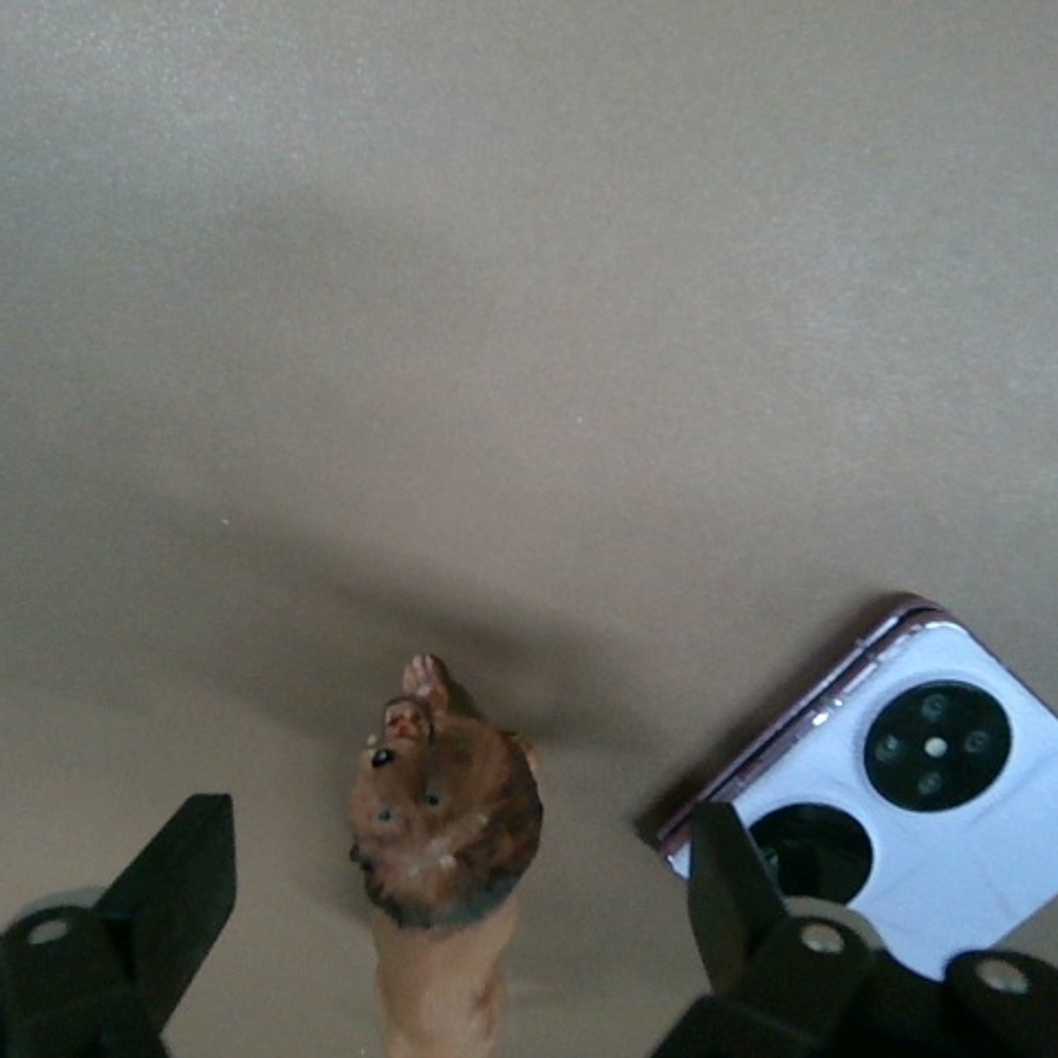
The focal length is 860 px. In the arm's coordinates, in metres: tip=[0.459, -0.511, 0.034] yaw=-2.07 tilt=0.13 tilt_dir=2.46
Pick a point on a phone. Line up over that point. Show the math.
Phone: at (918, 794)
Where the gripper would land: (462, 861)
Offset right in the image: about 0.101 m
Offset up in the image: about -0.003 m
Image right, in the arm's axes = (cos(yaw), sin(yaw)) = (cos(-2.07), sin(-2.07)) = (-0.479, -0.878)
Image up, in the arm's axes = (-sin(yaw), cos(yaw)) = (0.878, -0.479)
Move = offset right * image right + offset up * image up = 0.101 * (-0.479, -0.878) + (-0.003) * (0.878, -0.479) = (-0.051, -0.087) m
Goal = tip + move = (0.459, -0.511) + (-0.051, -0.087) = (0.408, -0.598) m
Distance to move = sqrt((-0.051)^2 + (-0.087)^2) = 0.101 m
Lined up before the move (within 0.02 m)? 0.101 >= 0.02, so no
